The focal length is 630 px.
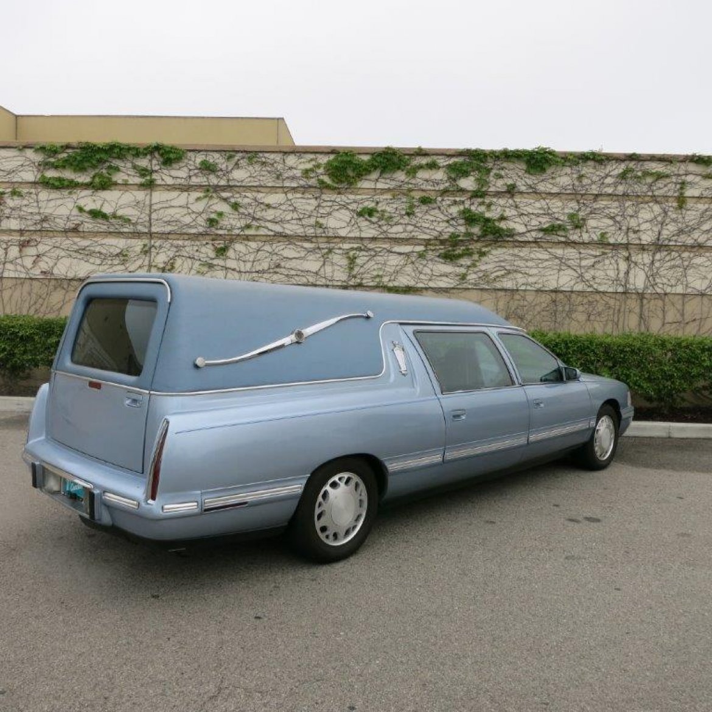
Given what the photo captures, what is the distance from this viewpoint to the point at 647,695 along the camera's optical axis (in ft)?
8.06

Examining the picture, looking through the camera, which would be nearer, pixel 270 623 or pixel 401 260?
pixel 270 623

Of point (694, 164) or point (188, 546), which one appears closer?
point (188, 546)

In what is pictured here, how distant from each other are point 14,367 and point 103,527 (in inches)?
279

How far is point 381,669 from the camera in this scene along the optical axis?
2602mm

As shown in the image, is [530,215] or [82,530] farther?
[530,215]

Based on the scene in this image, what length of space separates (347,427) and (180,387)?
3.18 ft

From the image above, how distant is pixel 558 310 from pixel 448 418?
7480 millimetres

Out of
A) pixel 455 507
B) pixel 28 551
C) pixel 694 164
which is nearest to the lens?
pixel 28 551

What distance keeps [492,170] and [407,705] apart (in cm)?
995

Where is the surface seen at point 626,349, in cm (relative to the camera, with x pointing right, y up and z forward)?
(354, 9, 825)

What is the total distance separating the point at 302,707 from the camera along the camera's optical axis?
235cm

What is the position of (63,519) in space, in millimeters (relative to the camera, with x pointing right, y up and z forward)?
(-2012, -1124, 4340)

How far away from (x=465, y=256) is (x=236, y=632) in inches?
356

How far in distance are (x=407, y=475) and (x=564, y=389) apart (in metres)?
2.02

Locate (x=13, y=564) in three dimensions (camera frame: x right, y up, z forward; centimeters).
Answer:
(-195, -118, 359)

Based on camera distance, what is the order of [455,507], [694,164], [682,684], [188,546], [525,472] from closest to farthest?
[682,684] → [188,546] → [455,507] → [525,472] → [694,164]

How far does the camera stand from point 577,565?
3701mm

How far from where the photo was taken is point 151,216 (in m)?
11.1

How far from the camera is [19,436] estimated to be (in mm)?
6930

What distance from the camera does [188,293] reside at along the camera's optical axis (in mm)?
3232

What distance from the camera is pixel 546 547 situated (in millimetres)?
3986

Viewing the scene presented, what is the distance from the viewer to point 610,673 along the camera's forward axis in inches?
103
